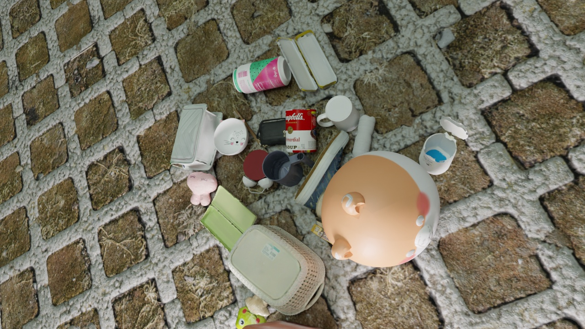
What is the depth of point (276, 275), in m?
1.021
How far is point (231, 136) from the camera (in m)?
1.262
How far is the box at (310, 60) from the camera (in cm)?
124.8
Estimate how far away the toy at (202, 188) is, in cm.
129.5
